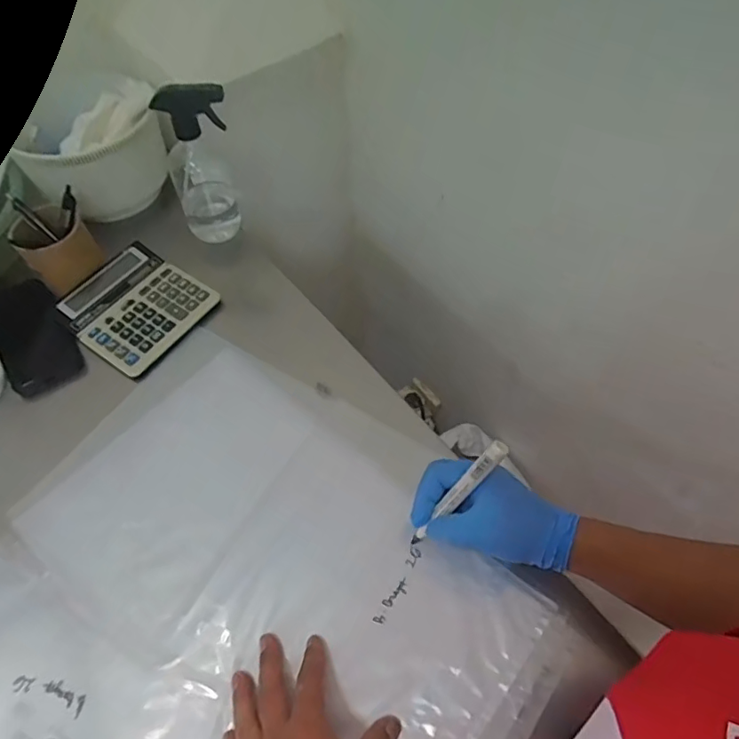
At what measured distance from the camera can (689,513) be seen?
26.70 inches

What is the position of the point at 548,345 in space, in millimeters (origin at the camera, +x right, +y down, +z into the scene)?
(256, -35, 763)

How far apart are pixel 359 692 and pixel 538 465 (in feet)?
1.908

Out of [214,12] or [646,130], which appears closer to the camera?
[646,130]

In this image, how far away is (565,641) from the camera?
1.531ft

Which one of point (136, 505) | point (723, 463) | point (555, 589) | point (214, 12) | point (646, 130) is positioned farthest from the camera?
point (214, 12)

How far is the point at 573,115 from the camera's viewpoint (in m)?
0.464

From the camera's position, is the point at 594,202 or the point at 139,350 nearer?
the point at 594,202

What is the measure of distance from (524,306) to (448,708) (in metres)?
0.516

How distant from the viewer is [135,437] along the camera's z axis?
1.926ft

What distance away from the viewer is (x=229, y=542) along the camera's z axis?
1.717ft

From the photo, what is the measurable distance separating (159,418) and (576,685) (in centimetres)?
48.2

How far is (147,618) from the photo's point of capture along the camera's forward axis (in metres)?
0.484

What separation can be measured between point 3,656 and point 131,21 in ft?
2.630

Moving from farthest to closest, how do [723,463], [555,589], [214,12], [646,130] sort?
1. [214,12]
2. [723,463]
3. [555,589]
4. [646,130]

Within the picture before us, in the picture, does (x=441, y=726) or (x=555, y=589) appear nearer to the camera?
(x=441, y=726)

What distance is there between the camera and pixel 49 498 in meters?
0.554

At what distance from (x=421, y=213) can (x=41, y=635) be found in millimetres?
700

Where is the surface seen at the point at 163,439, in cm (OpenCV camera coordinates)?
(-22.5, 7.6, 58.2)

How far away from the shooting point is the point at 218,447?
57.0cm

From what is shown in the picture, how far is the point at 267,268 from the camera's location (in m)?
0.735

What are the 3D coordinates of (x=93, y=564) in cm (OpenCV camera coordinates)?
(-26.6, 18.8, 51.3)

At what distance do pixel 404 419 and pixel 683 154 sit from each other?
0.354m
